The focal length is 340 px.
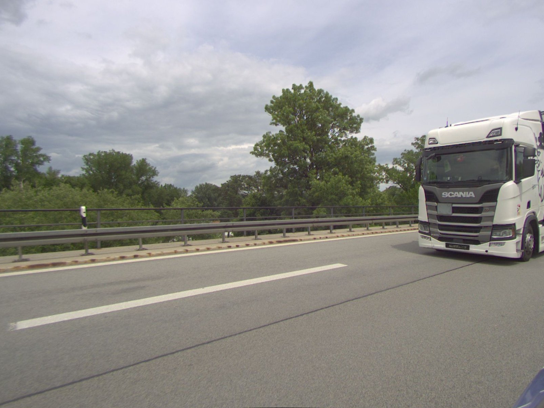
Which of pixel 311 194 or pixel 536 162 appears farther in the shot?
pixel 311 194

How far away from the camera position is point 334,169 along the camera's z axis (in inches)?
1261

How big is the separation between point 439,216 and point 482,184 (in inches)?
55.1

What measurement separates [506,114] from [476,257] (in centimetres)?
388

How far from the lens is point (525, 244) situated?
318 inches

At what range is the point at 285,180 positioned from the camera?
34.7 meters

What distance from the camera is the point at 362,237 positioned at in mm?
12901

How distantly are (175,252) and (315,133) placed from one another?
94.5 ft

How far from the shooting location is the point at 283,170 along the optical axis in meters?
35.0

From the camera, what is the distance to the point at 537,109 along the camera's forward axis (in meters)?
8.95

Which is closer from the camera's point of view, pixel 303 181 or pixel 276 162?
pixel 303 181

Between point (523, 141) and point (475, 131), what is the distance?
1096 millimetres

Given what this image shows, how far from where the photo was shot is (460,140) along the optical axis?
29.0ft

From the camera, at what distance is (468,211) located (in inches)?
335

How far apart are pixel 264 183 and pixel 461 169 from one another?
27.8m

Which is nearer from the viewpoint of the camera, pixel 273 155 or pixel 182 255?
pixel 182 255

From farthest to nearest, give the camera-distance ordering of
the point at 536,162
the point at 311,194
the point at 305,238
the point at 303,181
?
the point at 303,181
the point at 311,194
the point at 305,238
the point at 536,162

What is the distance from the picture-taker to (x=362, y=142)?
3728cm

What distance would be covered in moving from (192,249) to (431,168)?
7775 mm

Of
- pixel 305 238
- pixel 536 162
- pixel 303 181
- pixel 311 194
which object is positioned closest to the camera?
pixel 536 162

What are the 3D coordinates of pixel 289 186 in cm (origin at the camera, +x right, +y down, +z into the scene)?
(173, -162, 3206)

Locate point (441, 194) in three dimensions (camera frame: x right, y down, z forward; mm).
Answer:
(4711, -246, 9237)

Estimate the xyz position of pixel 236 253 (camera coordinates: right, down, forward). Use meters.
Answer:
(-0.94, 1.27, 9.04)
